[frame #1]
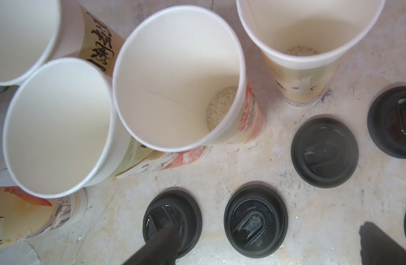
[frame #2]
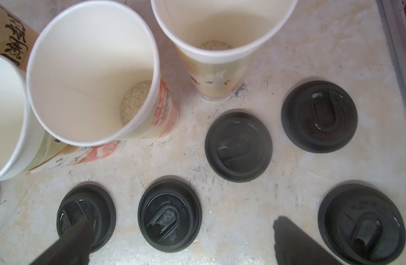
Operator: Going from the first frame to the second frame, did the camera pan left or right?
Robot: right
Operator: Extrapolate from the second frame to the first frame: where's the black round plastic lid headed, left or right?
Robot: right
